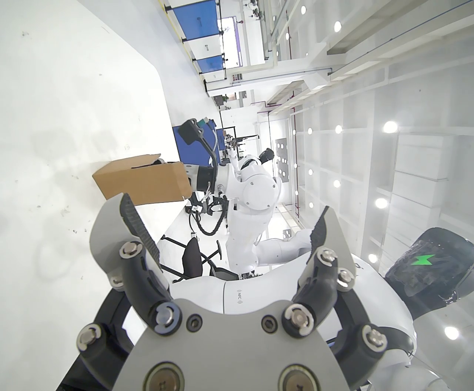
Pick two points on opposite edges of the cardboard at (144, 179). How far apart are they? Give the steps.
Real size ≈ 17.5 cm
Endpoints: (97, 184), (186, 175)
Size in pixels = √((186 - 97)² + (184 - 175)²) = 89 px
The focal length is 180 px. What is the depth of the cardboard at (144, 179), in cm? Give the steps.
Distance from the camera = focal length × real size / size in pixels = 180 × 17.5 / 89 = 35.4 cm
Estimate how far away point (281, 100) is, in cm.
695.8
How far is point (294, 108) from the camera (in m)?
7.207
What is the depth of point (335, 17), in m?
4.087
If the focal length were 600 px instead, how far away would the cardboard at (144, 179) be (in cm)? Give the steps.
Distance from the camera = focal length × real size / size in pixels = 600 × 17.5 / 89 = 118.0 cm
